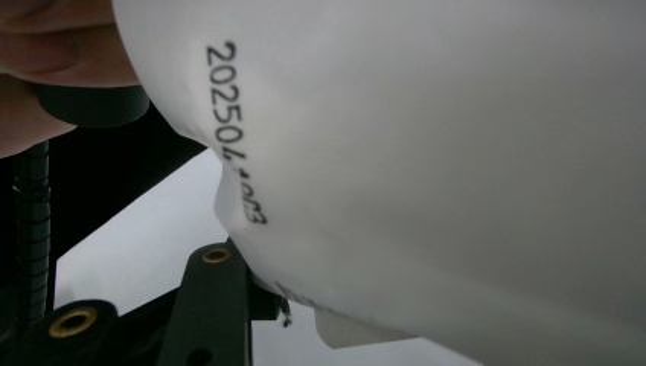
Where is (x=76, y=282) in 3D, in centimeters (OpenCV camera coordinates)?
(-23.0, 9.4, 30.7)

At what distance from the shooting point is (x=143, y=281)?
0.268m

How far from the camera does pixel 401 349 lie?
152 mm

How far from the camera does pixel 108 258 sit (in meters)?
0.316

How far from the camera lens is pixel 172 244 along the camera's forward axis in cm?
28.8

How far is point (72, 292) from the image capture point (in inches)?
11.81

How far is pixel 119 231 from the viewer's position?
13.51 inches

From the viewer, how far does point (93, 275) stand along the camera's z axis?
1.001 ft

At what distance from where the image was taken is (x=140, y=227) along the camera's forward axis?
33.1 centimetres

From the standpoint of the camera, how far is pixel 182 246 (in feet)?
0.918
